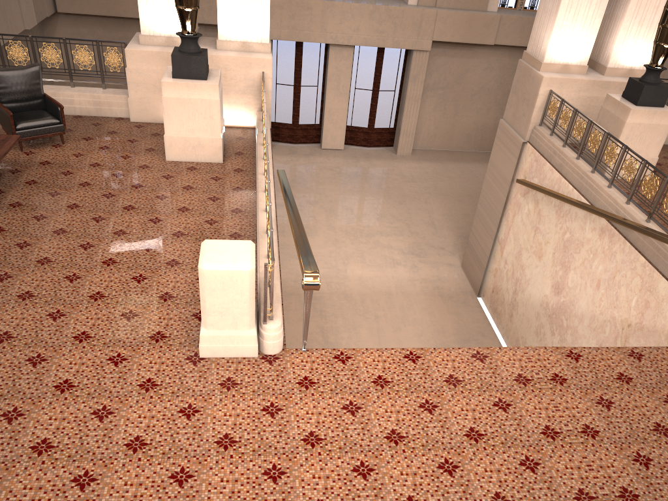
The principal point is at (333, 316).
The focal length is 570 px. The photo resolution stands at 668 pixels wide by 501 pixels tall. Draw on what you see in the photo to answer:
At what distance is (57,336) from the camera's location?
4.44 metres

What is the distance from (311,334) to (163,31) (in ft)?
16.0

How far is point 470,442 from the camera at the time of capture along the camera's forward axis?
3951mm

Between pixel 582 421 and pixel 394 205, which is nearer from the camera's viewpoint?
pixel 582 421

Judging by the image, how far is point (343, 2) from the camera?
44.3 ft

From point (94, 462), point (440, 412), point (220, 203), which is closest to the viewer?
point (94, 462)

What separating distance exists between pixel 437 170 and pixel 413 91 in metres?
2.14

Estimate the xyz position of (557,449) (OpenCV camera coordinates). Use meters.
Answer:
(1.55, 0.92, 3.98)

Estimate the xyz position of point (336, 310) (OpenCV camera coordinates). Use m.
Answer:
(0.04, -0.10, 10.02)

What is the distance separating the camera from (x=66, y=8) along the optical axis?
13.0 metres

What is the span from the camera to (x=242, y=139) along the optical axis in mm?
7986

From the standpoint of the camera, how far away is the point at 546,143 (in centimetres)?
844

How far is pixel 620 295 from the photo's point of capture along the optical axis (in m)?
6.68

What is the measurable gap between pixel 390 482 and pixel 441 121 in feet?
47.2

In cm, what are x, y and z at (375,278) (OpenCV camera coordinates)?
(79, -72, 1093)

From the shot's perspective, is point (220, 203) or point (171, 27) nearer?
point (220, 203)

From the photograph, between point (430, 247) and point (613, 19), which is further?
point (430, 247)

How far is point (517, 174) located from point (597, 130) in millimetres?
1940

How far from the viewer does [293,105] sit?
15.3 metres

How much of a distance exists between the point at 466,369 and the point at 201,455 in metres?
2.14

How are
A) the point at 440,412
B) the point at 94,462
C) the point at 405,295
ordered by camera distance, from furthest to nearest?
the point at 405,295 > the point at 440,412 > the point at 94,462

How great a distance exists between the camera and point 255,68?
791 cm

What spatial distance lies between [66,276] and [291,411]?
2.53 metres
